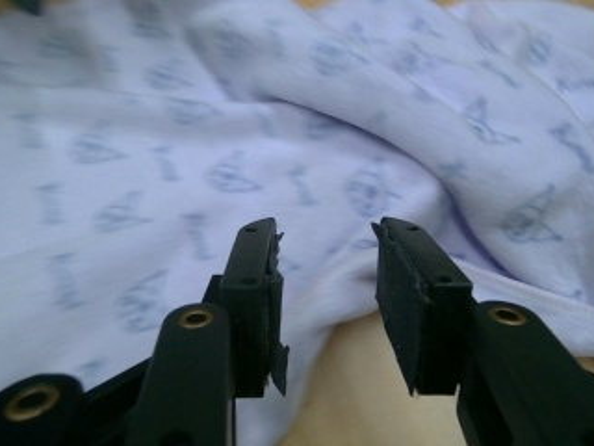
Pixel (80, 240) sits 19.8 cm from the camera.
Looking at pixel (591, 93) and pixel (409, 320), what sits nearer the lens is pixel (409, 320).
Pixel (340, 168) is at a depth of 22.5 cm.
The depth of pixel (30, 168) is 21.8 cm.
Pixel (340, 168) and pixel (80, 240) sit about 14.0 cm from each other.
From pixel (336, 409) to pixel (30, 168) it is 20.1 cm.
